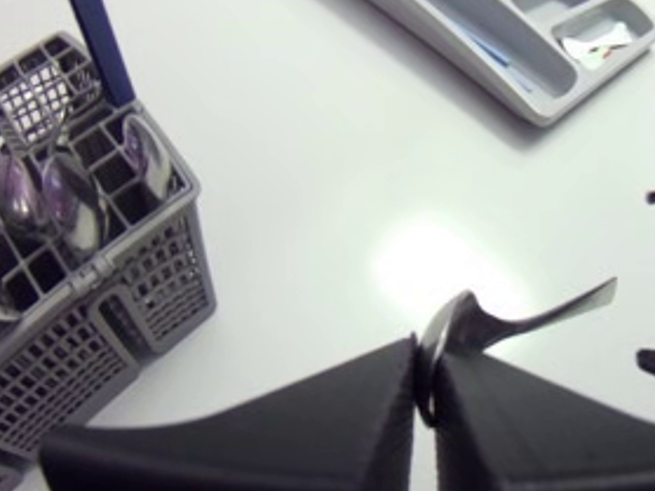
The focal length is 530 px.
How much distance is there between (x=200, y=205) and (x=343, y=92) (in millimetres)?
149

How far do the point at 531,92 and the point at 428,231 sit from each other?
188 mm

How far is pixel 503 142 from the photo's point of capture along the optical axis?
1.319 ft

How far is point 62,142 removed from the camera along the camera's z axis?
0.212 m

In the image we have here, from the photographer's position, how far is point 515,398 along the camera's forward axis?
6.8 cm

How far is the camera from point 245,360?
300mm

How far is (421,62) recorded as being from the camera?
1.444 ft

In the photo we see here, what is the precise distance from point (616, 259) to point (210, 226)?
11.44 inches

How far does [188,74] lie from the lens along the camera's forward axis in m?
0.410

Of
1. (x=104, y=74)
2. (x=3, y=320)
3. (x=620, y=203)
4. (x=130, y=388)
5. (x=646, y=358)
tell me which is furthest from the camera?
(x=620, y=203)

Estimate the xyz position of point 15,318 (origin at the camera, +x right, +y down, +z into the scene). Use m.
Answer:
(-0.116, 0.027, 0.171)

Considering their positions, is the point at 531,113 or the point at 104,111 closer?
the point at 104,111

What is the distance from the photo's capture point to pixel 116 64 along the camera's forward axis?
0.694 feet

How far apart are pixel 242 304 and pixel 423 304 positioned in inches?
4.37

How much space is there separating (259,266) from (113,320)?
11.7cm

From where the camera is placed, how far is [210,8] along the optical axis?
1.498ft

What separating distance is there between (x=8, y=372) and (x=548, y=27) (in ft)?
1.589

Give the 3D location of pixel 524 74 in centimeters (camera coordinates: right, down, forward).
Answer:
(17.8, -15.8, 44.6)

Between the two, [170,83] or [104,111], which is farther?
[170,83]

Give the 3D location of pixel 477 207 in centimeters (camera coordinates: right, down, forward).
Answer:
(10.6, -2.7, 36.6)

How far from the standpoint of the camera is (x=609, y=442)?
46 millimetres

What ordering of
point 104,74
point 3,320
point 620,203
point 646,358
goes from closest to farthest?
point 646,358, point 3,320, point 104,74, point 620,203

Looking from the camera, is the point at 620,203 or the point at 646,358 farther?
the point at 620,203
